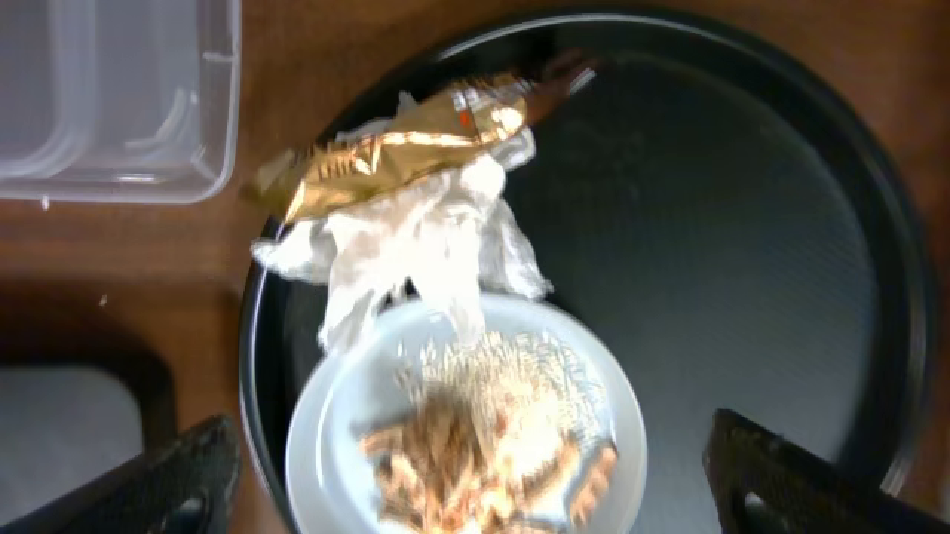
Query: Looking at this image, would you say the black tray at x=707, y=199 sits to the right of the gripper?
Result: Yep.
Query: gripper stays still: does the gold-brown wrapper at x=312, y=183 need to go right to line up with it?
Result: Yep.
